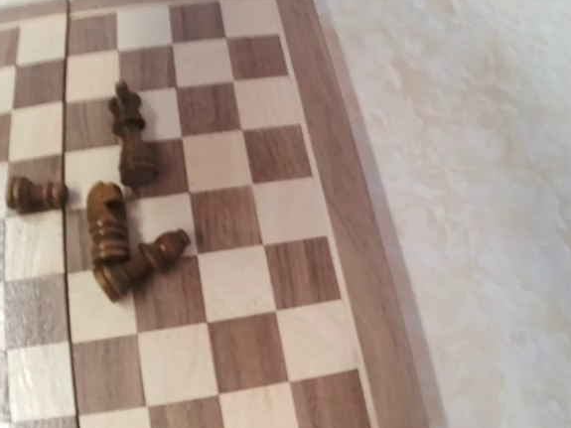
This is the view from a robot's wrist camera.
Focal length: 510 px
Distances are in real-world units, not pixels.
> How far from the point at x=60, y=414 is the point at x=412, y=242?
18.7 centimeters
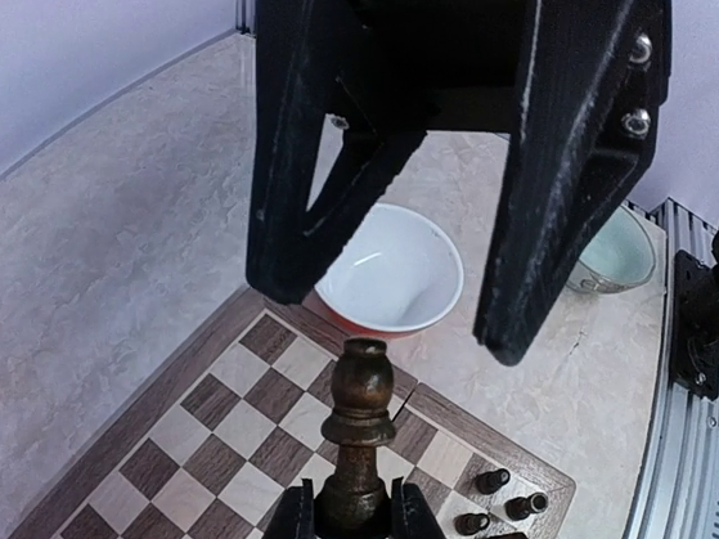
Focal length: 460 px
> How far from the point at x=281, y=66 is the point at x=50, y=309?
34.4 centimeters
